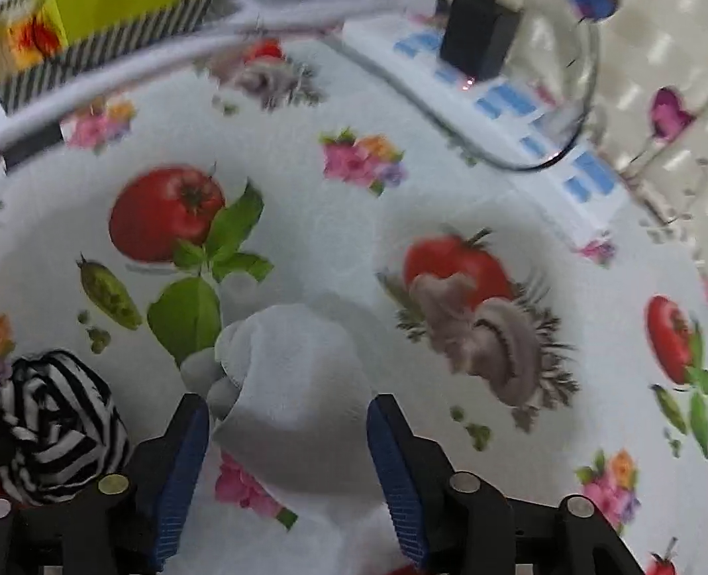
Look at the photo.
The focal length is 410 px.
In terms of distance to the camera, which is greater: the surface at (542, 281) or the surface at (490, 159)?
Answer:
The surface at (490, 159).
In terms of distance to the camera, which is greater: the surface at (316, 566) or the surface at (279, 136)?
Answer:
The surface at (279, 136).
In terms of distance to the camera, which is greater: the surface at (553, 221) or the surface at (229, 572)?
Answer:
The surface at (553, 221).
